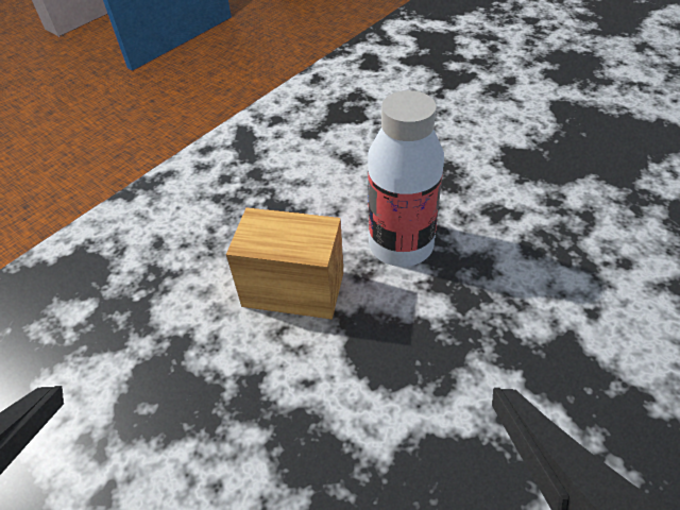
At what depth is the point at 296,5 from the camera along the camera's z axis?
265.8 centimetres

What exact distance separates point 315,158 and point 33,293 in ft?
0.750

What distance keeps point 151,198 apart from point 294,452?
237 mm

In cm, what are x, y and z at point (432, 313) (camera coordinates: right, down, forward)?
(5.9, 3.7, 35.6)

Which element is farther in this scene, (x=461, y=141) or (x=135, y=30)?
(x=135, y=30)

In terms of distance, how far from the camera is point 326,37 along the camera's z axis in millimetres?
2447

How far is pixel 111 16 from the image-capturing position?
2170mm

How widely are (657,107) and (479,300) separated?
272 mm

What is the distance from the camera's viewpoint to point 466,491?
284 millimetres

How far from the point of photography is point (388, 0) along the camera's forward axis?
2652mm

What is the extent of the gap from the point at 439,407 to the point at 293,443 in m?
0.082

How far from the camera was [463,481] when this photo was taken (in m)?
0.287

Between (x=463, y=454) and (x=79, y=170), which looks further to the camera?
(x=79, y=170)

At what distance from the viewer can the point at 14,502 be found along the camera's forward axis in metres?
0.291

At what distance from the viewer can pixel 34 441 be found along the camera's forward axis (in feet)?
1.024

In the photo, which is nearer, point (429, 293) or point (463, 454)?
point (463, 454)

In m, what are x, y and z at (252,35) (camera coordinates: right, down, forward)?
(-0.386, -0.965, 2.489)
